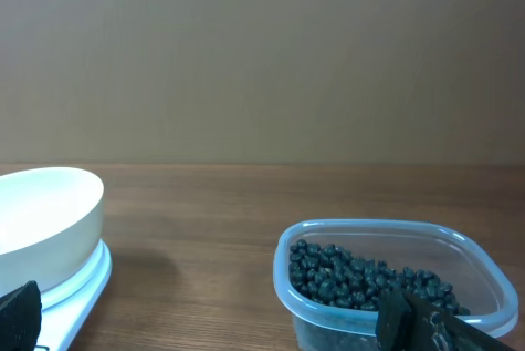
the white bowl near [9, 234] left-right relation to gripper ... Left.
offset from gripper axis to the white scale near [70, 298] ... Left: 5.3 inches, down: 6.6 inches.
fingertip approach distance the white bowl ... 10.0 inches.
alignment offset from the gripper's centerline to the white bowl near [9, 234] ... Left: 8.9 inches, down: 5.9 inches.
